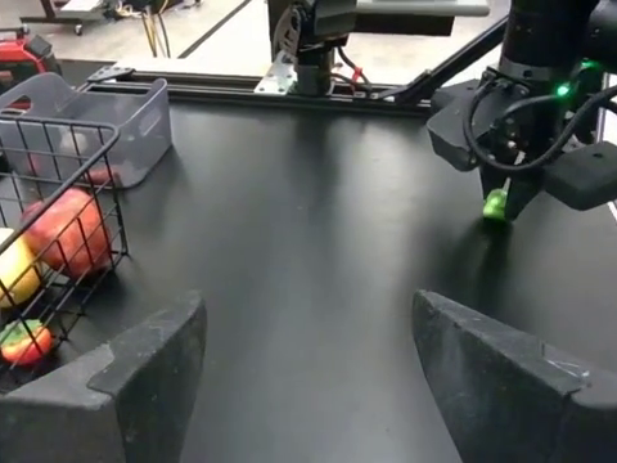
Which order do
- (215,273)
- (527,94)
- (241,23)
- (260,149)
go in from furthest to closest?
(241,23), (260,149), (215,273), (527,94)

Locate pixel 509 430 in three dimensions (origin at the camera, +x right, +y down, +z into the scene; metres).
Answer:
(0.033, 0.033, 0.072)

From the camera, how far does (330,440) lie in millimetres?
274

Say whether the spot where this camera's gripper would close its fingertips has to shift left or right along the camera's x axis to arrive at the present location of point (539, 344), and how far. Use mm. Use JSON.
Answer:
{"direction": "right", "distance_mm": 41}

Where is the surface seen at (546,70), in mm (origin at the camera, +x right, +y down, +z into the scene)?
(175, -119, 321)

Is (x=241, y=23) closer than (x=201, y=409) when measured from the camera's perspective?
No

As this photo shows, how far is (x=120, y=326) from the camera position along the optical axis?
13.27 inches

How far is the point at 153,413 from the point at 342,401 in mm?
246

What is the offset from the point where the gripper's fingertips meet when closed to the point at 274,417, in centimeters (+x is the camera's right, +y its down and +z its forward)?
(-2.5, 10.8, 17.4)

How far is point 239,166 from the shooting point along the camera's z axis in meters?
0.515

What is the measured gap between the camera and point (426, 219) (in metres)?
0.443

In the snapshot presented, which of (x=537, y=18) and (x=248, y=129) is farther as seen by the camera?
(x=248, y=129)

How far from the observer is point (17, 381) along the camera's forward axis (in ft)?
0.970

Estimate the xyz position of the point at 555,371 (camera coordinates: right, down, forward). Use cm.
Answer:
(3.8, 2.2, 6.7)

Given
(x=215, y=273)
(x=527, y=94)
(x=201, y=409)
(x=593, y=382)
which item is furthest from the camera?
(x=215, y=273)

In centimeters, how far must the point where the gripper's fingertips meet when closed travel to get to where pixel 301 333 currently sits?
23.4

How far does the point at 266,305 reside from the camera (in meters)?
0.356

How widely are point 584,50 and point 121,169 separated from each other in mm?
441

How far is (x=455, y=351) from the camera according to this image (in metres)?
0.087

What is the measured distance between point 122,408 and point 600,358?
1.210ft

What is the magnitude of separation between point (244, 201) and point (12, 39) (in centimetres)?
287.9

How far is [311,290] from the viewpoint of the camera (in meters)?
0.369

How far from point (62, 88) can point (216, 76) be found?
24.3 cm

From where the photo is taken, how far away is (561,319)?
352 mm

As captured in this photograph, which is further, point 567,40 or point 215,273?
point 215,273

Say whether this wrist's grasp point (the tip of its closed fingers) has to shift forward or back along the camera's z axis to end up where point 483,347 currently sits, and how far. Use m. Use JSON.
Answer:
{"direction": "back", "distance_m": 0.032}

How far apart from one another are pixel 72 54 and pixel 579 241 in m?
3.800
